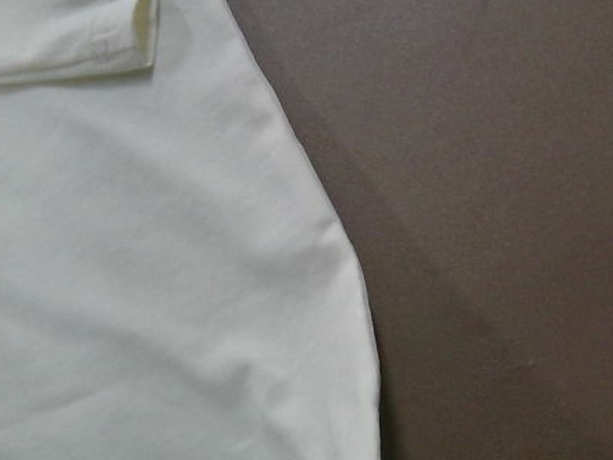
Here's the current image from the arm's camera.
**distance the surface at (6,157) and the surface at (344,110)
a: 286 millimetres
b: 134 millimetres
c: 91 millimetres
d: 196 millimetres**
b

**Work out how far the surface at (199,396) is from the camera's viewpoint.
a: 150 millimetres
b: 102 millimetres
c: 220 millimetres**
c

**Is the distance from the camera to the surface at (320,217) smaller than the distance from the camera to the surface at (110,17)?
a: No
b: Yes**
b

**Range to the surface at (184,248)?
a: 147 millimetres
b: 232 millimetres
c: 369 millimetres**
b

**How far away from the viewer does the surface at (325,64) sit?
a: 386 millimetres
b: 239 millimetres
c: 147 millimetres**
b

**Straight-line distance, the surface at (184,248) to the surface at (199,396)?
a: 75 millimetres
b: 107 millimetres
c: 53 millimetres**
c

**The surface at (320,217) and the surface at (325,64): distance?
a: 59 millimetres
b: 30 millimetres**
a

